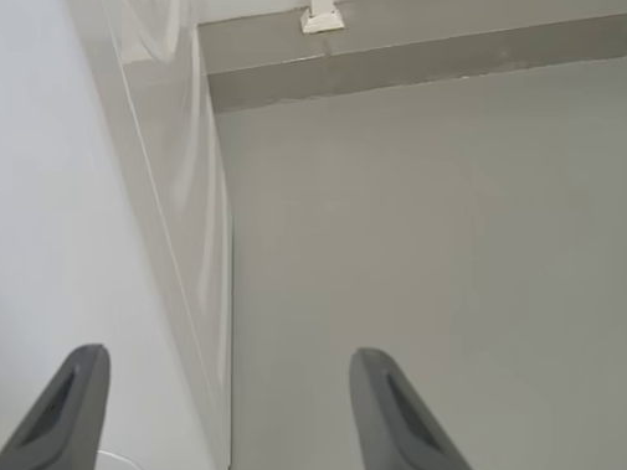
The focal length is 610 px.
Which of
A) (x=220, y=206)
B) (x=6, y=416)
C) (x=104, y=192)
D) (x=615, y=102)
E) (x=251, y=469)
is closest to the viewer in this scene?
(x=104, y=192)

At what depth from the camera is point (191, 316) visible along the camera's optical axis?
1.259 feet

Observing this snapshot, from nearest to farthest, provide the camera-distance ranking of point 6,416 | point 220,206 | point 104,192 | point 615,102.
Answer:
point 104,192, point 6,416, point 220,206, point 615,102

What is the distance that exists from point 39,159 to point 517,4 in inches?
38.09

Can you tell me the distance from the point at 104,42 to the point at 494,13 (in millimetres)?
893

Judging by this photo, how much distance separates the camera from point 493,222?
2.431 feet

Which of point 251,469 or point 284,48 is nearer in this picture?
point 251,469

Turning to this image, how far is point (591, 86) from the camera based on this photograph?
961 mm

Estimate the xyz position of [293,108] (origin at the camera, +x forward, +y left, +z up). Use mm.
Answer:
(987, 33, 200)

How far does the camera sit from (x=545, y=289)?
2.136ft

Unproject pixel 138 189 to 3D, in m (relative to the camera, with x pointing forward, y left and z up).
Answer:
(0.289, 0.085, 0.022)

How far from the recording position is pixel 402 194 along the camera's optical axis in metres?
0.794

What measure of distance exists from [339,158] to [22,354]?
0.595 meters

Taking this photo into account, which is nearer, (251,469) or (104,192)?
(104,192)

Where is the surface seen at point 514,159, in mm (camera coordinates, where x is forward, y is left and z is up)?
(837, -253, 96)

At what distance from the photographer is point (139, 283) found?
0.306 m

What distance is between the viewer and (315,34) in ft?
3.254

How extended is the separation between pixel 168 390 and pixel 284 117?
671 millimetres

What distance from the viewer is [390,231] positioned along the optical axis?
73.9cm

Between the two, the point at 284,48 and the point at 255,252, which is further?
the point at 284,48

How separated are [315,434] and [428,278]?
0.228m

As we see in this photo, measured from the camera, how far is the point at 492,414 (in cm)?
54.0

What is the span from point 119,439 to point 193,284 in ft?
0.387
